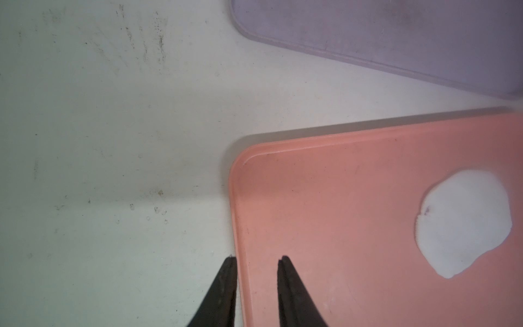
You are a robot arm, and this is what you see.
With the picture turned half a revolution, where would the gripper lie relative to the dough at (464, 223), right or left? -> right
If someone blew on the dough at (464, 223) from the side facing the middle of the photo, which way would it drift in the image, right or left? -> right
